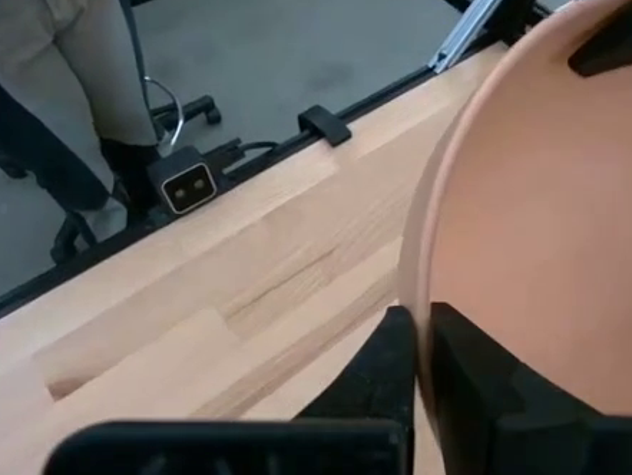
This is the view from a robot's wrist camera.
<question>depth of the spot at pixel (419, 19)
Answer in cm.</question>
<answer>164.1 centimetres.</answer>
<question>Is the distance from the camera to the spot at pixel (68, 462) smaller than the distance from the camera to the spot at pixel (33, 93)? True or false?</question>
<answer>True.</answer>
<question>The spot at pixel (419, 19) is how far from the spot at pixel (307, 303), in cm?</question>
<answer>154.6 centimetres.</answer>
<question>depth of the spot at pixel (348, 83)
Answer in cm.</question>
<answer>147.7 centimetres.</answer>
<question>Which has the larger depth value, the spot at pixel (307, 303) or the spot at pixel (394, 310)?</question>
<answer>The spot at pixel (307, 303).</answer>
<question>The spot at pixel (171, 132) is how far from the camera, in cm?</question>
<answer>129.1 centimetres.</answer>
